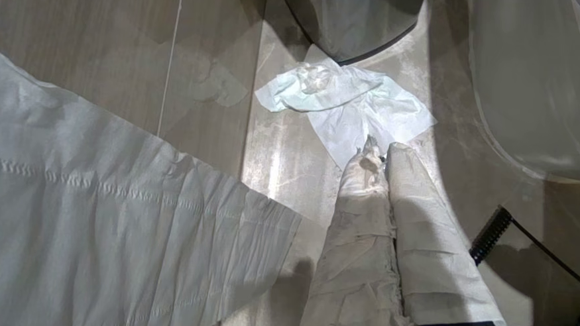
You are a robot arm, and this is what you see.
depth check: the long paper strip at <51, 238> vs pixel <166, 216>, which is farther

The farther one is pixel <166, 216>.

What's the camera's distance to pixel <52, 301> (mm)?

I'd say 137 mm.

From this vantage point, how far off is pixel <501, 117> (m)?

Looks like 0.597 m.

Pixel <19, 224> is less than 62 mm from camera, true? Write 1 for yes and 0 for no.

0

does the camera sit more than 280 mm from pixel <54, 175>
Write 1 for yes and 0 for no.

0

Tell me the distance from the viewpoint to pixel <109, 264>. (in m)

I'd say 0.164 m.

